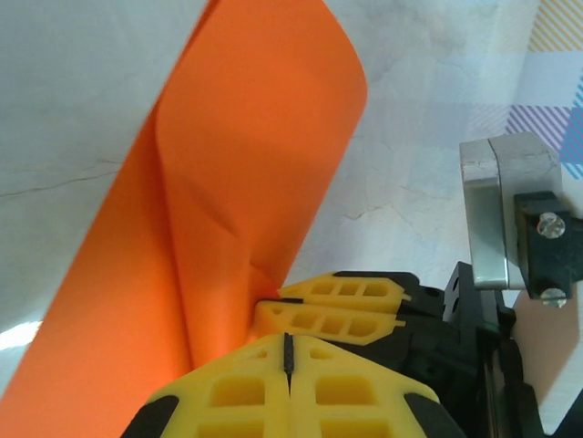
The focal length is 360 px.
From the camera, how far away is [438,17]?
25.1cm

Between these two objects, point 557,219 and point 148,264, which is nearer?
point 557,219

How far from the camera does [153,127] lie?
0.10 m

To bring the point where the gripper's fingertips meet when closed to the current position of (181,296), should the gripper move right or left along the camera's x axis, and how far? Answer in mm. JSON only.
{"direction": "left", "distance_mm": 38}

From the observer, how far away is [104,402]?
114 mm

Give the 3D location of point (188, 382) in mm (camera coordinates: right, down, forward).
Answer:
(-19, 31, 67)

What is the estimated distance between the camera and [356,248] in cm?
23.4

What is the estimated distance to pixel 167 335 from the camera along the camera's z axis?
12.7 centimetres

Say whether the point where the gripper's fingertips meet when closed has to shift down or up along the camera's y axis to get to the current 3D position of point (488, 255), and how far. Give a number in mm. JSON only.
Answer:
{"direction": "up", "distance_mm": 25}

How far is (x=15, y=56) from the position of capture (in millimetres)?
77

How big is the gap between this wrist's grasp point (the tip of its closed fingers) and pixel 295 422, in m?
0.04

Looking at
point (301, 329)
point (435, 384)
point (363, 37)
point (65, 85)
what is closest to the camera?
point (65, 85)

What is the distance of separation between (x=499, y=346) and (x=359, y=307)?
5.0 cm

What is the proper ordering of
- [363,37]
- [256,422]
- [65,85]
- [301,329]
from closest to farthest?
1. [256,422]
2. [65,85]
3. [301,329]
4. [363,37]

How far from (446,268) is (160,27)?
45.0 cm

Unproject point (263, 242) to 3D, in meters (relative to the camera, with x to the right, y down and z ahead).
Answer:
(-0.010, 0.010, 0.157)

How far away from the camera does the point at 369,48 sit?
0.620 ft

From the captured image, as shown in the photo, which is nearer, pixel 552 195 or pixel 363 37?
pixel 552 195

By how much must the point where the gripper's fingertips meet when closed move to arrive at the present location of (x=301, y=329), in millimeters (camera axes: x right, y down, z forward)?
(5, 7, 44)

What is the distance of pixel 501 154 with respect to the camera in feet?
0.32

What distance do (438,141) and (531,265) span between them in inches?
9.79

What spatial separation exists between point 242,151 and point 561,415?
130 mm

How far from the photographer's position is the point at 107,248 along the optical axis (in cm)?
10.3

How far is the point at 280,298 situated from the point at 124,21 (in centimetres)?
11.6

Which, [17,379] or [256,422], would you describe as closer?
[256,422]

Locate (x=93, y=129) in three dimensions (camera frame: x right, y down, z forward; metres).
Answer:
(-0.050, -0.024, 0.092)
